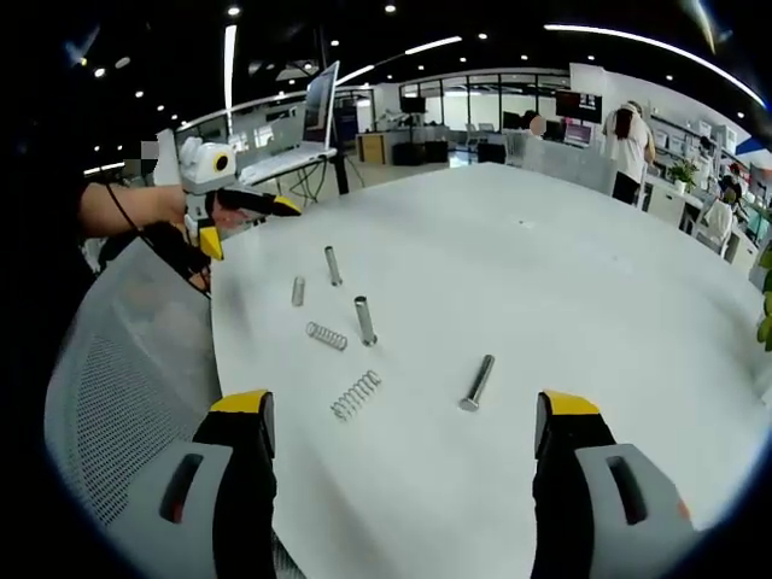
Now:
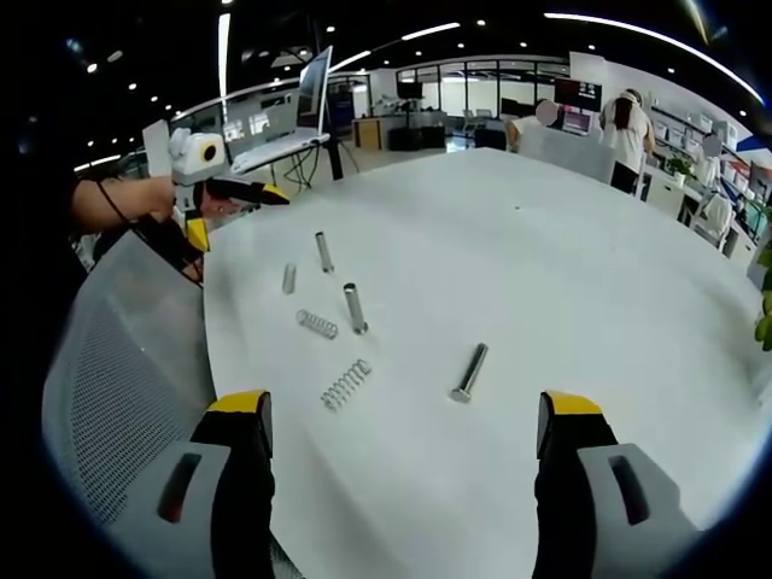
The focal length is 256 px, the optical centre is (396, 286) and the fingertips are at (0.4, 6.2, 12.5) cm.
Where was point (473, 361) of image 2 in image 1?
[480, 371]
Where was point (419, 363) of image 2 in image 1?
[427, 374]
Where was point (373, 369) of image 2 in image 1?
[383, 380]
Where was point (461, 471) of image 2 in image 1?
[468, 478]
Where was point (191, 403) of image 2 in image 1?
[197, 410]
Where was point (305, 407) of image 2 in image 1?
[315, 416]
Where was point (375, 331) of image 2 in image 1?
[384, 343]
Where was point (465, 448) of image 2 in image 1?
[472, 456]
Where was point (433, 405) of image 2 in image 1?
[441, 415]
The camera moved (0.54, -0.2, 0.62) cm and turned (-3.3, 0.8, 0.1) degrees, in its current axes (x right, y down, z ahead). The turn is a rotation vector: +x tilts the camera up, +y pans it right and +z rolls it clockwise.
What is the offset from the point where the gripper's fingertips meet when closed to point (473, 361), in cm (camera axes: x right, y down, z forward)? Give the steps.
Same point in image 1: (480, 371)
Lens distortion: small
With the camera's turn undone = (480, 371) rotated by (3.3, -0.8, -0.1) degrees = (475, 354)
Disparity in y = 354 - 361 = -7 px, too small to triangulate
Depth by eye ~ 21.5 cm
Right of the camera ~ 6.9 cm
Down from the camera ~ 6.7 cm
Offset = (right, down, depth) - fingertips = (6.9, 6.7, 21.5) - (0.4, 6.2, 12.5) = (6.5, 0.5, 9.0) cm
Between the fingers? no
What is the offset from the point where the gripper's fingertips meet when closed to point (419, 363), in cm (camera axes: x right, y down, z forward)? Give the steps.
Same point in image 1: (427, 374)
Lens distortion: small
With the camera's turn undone = (427, 374) rotated by (3.3, -0.8, -0.1) degrees = (423, 358)
Disparity in y = 358 - 363 = -5 px, too small to triangulate
Depth by eye ~ 22.5 cm
Right of the camera ~ 2.0 cm
Down from the camera ~ 7.0 cm
Offset = (right, down, depth) - fingertips = (2.0, 7.0, 22.5) - (0.4, 6.2, 12.5) = (1.6, 0.8, 10.0) cm
Between the fingers? no
